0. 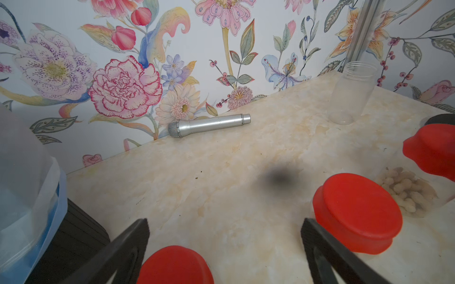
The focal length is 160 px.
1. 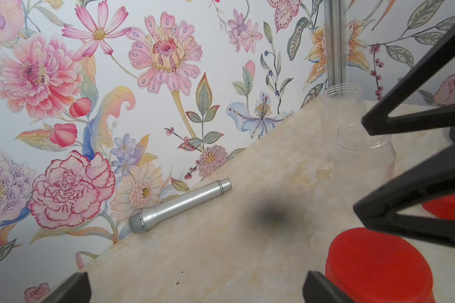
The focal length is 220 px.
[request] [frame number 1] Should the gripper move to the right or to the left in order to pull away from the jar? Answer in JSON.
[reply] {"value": "left"}
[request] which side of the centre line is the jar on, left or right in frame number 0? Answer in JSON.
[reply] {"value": "right"}
